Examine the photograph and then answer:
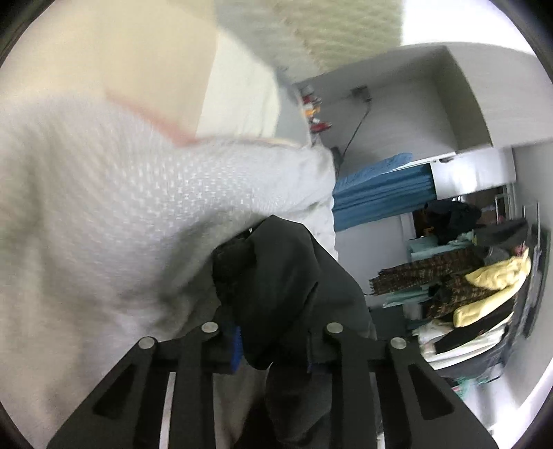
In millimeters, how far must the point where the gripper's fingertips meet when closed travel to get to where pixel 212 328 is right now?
59

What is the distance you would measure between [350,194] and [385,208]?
1.062 ft

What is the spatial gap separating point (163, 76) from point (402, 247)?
6.675 ft

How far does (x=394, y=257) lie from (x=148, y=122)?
2.08 metres

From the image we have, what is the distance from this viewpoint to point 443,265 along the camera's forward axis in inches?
39.58

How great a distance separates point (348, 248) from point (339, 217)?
0.35 m

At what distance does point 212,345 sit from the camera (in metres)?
0.07

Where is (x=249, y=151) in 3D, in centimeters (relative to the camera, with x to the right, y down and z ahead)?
(-1.8, -6.2, 15.6)

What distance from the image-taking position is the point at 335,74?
0.67 metres

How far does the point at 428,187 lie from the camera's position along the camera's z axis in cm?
137.5

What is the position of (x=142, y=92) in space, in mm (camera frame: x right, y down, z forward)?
(-77, -83, 89)

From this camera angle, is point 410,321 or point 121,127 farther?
point 410,321

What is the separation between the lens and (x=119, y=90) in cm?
7.7

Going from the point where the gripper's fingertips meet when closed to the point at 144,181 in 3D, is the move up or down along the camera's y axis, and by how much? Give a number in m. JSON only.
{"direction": "up", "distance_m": 0.057}

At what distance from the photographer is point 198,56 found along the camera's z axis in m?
0.13

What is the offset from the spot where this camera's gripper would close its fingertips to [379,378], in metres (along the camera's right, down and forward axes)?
(0.041, 0.021, -0.071)

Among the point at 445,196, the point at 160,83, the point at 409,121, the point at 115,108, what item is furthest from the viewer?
the point at 445,196

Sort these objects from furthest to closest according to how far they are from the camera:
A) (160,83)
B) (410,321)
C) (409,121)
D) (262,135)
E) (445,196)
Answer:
1. (410,321)
2. (445,196)
3. (409,121)
4. (262,135)
5. (160,83)

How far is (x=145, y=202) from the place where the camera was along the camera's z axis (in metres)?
0.08

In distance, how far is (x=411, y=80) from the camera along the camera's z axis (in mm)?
674

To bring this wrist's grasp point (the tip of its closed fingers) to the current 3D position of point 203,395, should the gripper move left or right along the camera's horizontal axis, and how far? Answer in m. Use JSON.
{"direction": "left", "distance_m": 0.020}

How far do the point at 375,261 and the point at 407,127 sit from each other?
1382 mm

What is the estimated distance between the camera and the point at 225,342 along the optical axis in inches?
2.84

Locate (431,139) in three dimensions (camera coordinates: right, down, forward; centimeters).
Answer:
(74.5, -43.4, 71.9)

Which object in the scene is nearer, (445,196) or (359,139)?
(359,139)

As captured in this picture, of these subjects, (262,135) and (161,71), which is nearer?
(161,71)

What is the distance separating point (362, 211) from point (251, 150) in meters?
1.71
